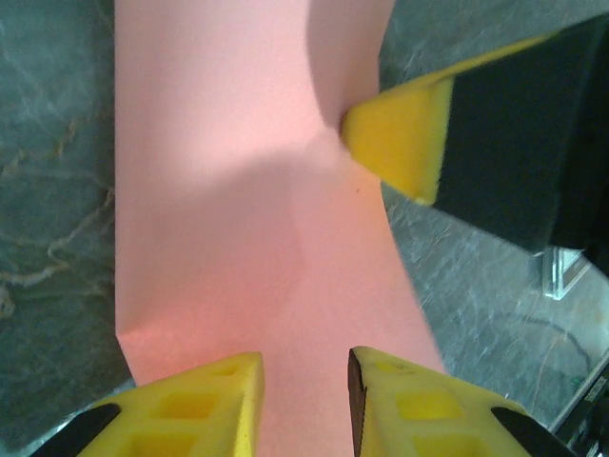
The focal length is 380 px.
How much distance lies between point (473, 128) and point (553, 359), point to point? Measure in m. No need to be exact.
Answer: 0.28
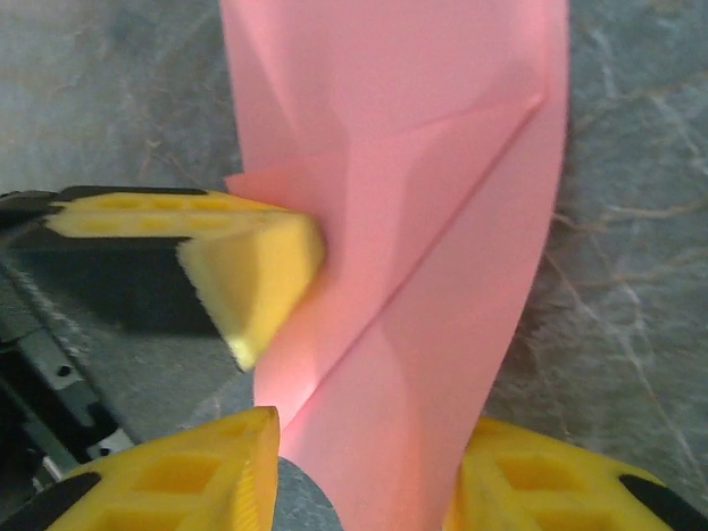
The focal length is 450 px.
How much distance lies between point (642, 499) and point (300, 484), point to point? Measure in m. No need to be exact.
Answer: 0.11
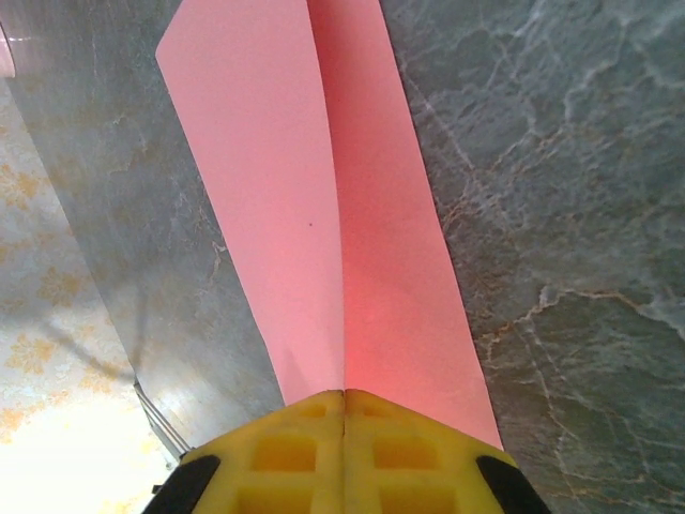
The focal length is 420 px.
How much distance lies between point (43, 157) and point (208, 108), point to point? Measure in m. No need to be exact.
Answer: 0.45
